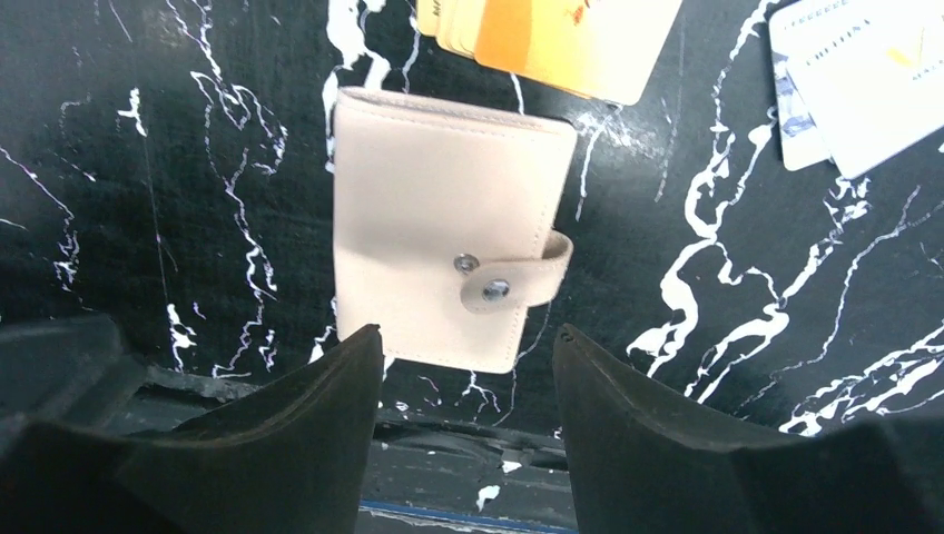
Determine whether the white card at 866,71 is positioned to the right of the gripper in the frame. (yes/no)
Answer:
yes
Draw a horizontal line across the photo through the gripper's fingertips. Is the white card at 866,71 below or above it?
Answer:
above
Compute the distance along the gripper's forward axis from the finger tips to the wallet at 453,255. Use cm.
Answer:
about 3.4cm
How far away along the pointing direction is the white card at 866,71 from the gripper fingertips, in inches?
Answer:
about 2.3in
